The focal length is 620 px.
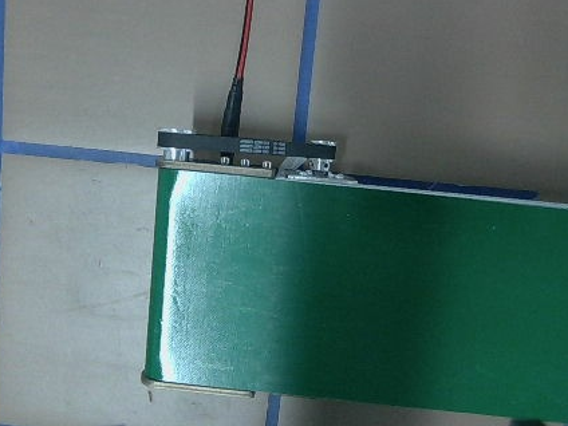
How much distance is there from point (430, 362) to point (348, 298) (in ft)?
0.234

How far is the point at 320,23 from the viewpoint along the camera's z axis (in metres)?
0.470

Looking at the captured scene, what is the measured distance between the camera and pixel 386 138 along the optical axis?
0.481m

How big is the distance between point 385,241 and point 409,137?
4.13 inches

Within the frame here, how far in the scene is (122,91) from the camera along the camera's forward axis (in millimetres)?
478

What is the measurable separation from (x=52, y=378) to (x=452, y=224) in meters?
0.343

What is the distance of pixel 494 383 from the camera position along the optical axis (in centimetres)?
42.7

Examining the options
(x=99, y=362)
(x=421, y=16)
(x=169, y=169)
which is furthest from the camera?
(x=99, y=362)

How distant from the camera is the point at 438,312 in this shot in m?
0.421

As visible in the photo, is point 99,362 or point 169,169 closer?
point 169,169

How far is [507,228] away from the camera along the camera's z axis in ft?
1.358

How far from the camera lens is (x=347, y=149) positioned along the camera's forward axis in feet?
1.582

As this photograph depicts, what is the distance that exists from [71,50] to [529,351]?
1.308 ft

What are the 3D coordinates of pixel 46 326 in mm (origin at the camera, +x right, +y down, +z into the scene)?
(-195, 93, 504)

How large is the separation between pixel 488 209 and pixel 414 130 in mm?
97

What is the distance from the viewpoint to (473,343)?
424 mm

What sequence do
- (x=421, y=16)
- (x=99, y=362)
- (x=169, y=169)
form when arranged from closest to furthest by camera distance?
(x=169, y=169), (x=421, y=16), (x=99, y=362)

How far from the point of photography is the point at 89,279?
49.8 centimetres

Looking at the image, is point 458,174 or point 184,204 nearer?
point 184,204

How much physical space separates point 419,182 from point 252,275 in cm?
15.6

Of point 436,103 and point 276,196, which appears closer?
point 276,196

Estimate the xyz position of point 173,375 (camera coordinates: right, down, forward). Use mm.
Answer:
(-77, 113, 429)

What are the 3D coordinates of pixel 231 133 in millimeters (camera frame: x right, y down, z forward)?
(-41, -61, 475)
